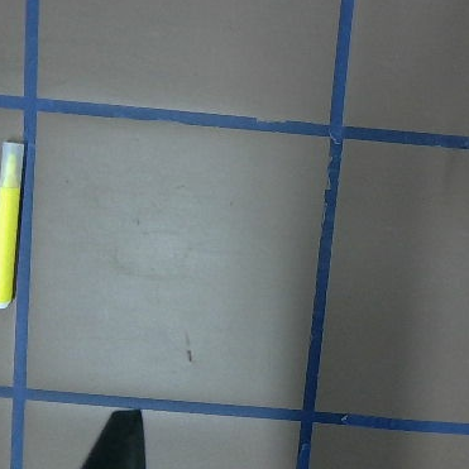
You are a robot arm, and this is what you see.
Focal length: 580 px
Where's the pen at <1, 286> relative to the claw, left or right? Left.
depth of the pen at <1, 286>
Roughly is fine. 47 cm.
